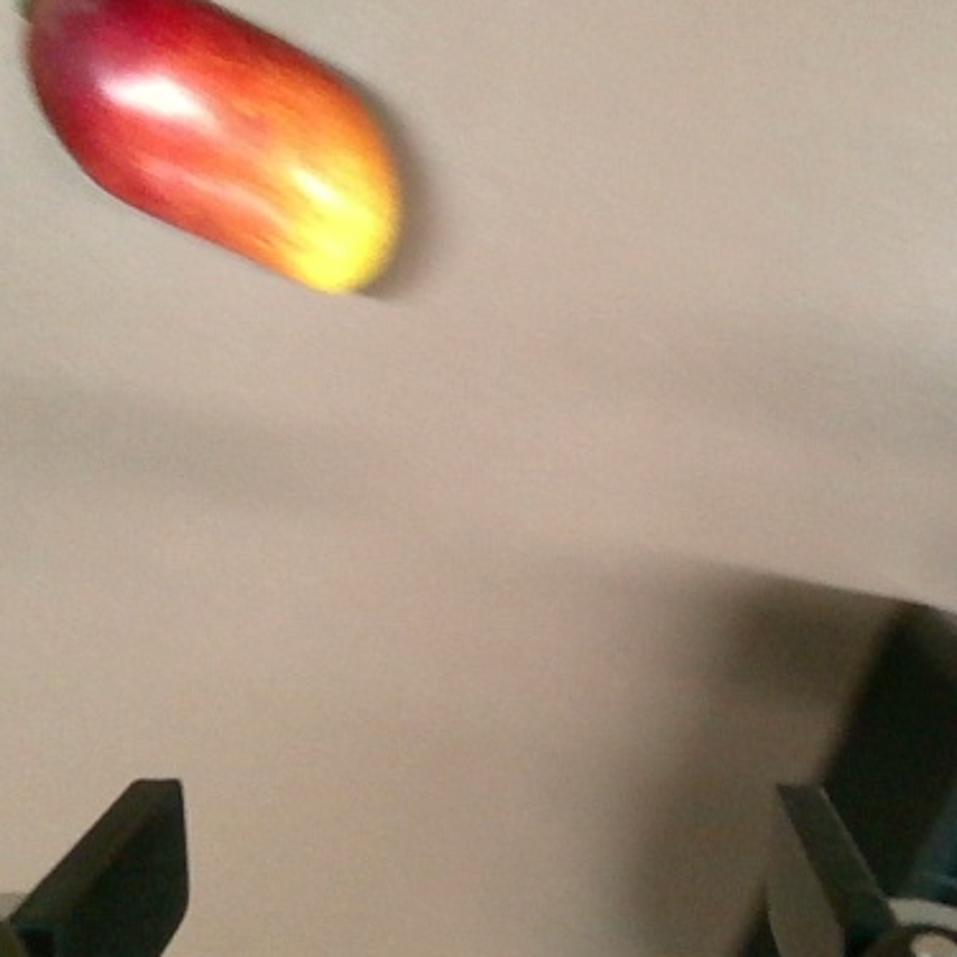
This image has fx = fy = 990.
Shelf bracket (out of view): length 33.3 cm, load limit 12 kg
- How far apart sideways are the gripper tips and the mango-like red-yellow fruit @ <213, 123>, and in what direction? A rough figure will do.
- Left: 80 millimetres
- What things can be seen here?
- A red and yellow fruit-like object, a pale surface, a dark object, gripper fingers
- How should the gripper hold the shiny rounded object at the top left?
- Gently, around its middle
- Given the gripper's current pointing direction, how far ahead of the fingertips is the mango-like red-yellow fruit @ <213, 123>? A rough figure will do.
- Approx. 122 millimetres
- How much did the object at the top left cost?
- Can't tell from the photo
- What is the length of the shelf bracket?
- The shelf bracket is 33.3 cm long.
